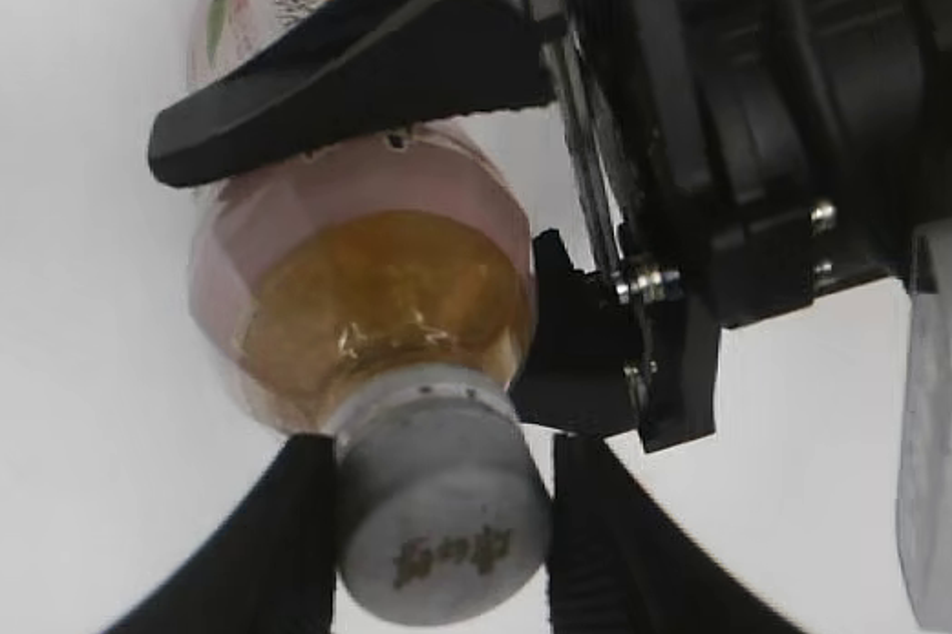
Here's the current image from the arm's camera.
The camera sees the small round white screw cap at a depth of 11 centimeters.
